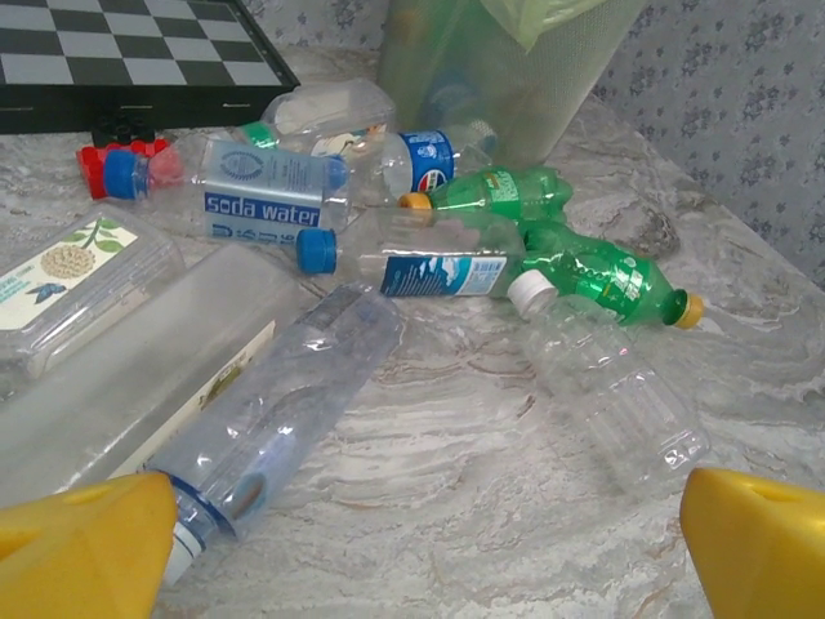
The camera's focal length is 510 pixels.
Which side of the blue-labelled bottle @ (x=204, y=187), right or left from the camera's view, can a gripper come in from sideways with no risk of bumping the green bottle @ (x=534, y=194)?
Left.
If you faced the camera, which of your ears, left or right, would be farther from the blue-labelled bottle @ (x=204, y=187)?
Left.
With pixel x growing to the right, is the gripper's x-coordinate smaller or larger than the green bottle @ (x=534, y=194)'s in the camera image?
Smaller.
